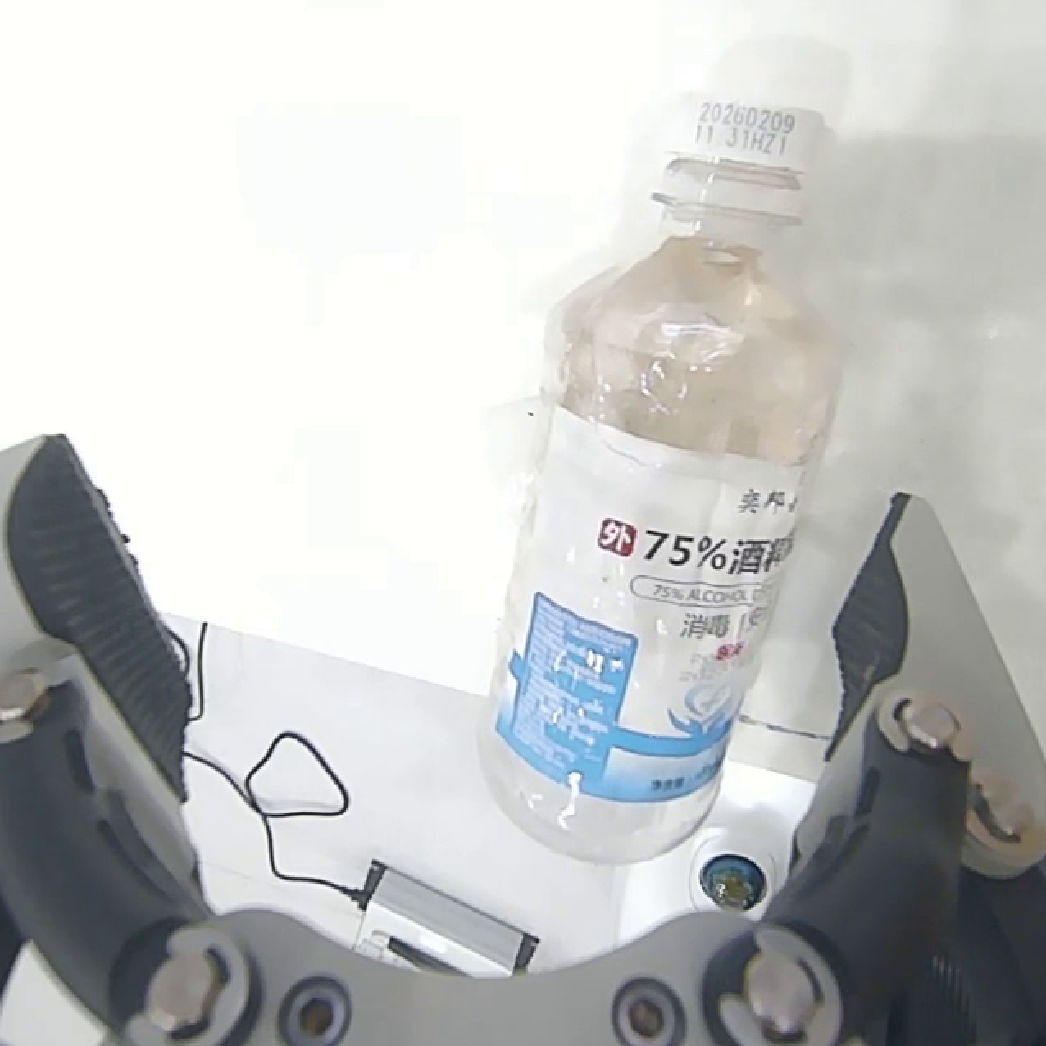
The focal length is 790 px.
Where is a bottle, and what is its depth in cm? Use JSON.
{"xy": [695, 376], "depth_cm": 15.4}
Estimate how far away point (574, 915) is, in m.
1.12
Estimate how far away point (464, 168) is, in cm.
20.6
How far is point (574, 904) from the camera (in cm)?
111.8
